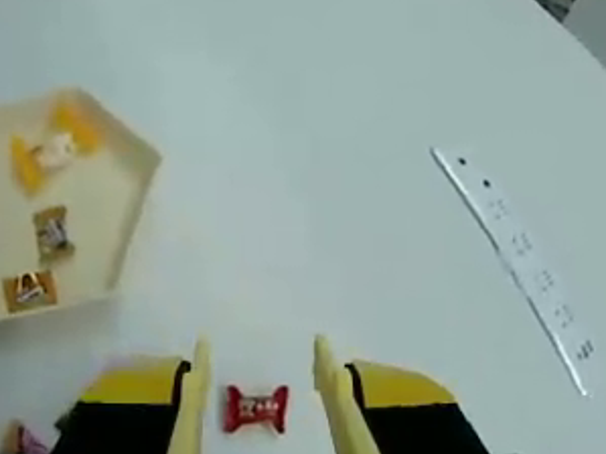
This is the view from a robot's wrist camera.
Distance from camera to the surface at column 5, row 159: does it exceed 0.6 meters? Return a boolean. False
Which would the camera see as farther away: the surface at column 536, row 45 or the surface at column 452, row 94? The surface at column 536, row 45
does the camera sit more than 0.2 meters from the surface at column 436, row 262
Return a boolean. True
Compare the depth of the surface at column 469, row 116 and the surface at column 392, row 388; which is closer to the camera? The surface at column 392, row 388
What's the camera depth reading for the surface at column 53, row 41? About 0.394 meters
